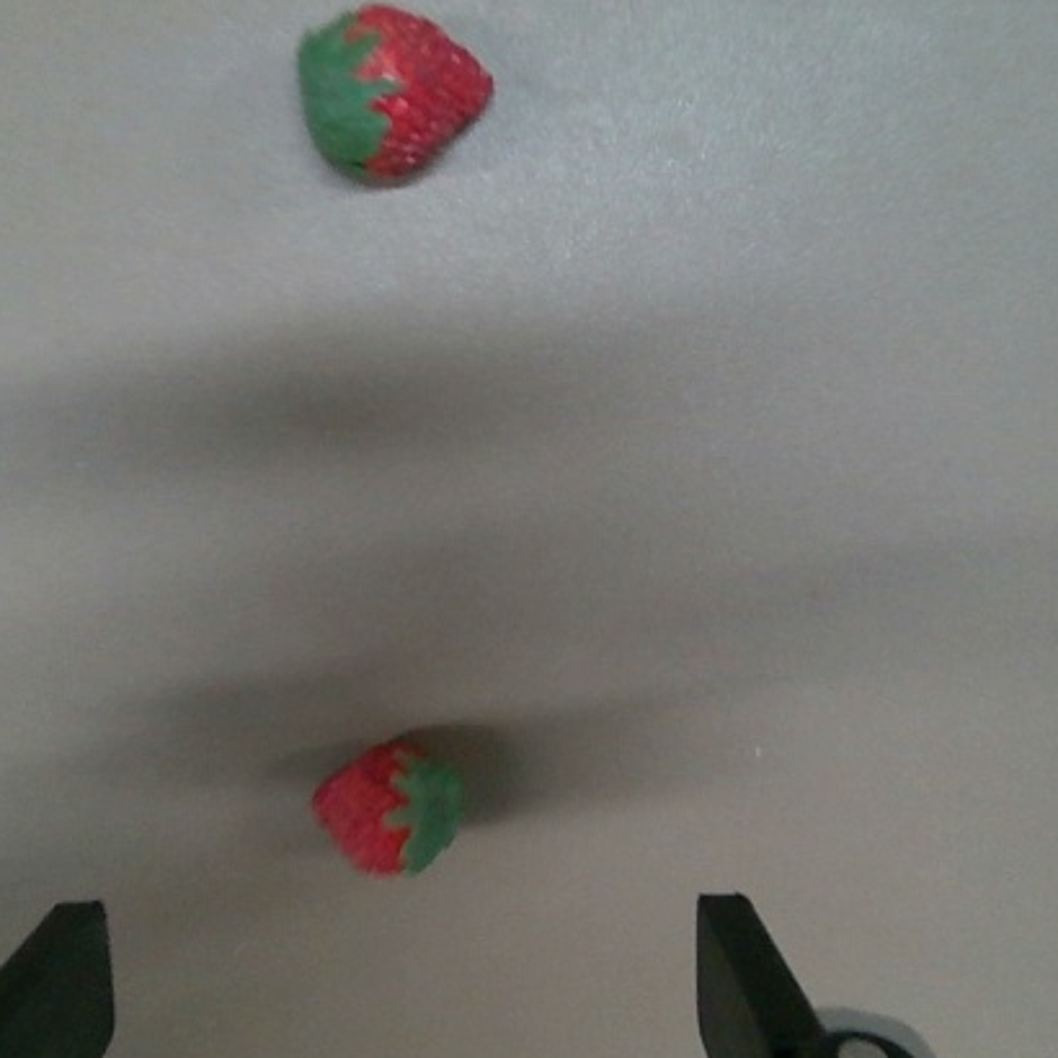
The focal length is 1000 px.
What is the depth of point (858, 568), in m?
0.242
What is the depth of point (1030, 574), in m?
0.241
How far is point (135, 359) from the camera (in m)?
0.230
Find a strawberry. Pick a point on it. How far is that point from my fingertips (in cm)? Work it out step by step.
Where the fingertips would meet: pixel (405, 917), depth ~ 16.4 cm
Strawberry: pixel (393, 86), depth ~ 19.6 cm
Forward = object depth - fingertip depth = 19.6 - 16.4 = 3.2 cm
Right of the fingertips ~ -0.4 cm
Down from the fingertips ~ -15.2 cm
Distance = sqrt(forward**2 + right**2 + down**2) = sqrt(3.2**2 + (-0.4)**2 + (-15.2)**2) = 15.5 cm
